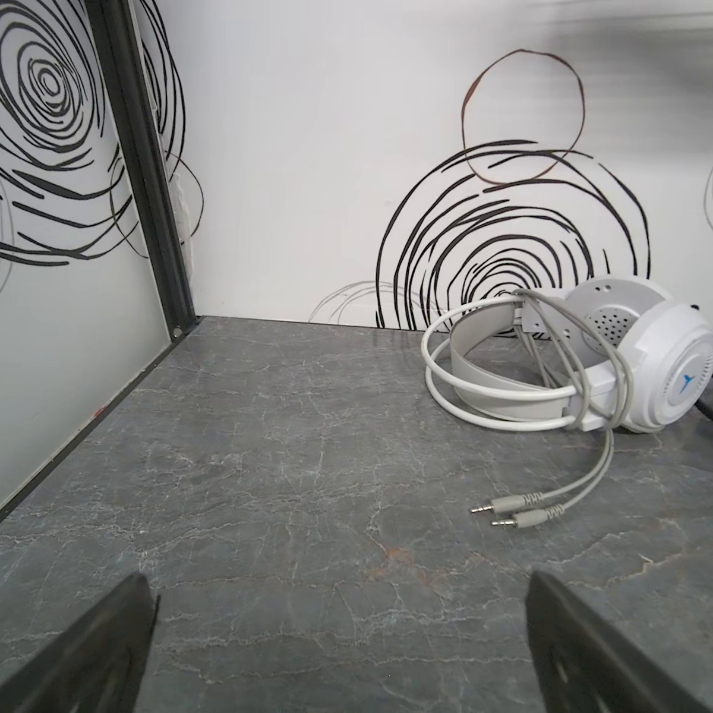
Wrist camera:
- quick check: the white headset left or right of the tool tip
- right
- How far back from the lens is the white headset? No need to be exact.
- 289 millimeters
